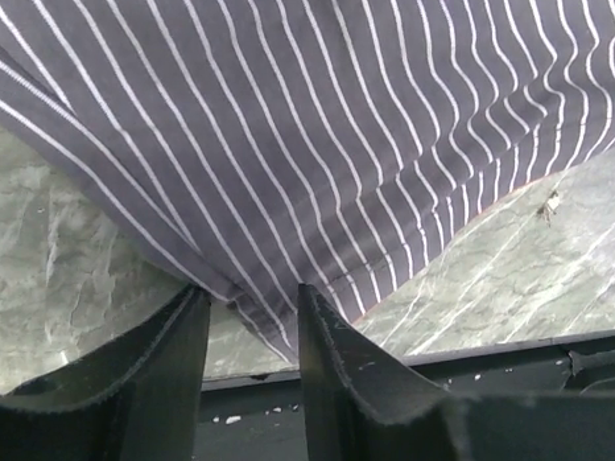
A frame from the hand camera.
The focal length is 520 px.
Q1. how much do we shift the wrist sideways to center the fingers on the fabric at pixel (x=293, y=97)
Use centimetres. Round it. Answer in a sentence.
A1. For the fingers to line up with the fabric at pixel (x=293, y=97), the hand should shift 1 centimetre to the right.

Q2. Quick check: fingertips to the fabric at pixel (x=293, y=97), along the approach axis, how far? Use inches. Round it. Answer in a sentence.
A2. Along the gripper's pointing direction, the fabric at pixel (x=293, y=97) lies ahead of the fingertips by 1 inch.

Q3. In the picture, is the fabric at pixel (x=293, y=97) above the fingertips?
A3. Yes.

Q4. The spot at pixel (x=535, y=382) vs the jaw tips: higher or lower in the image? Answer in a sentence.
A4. The spot at pixel (x=535, y=382) is lower in the image.

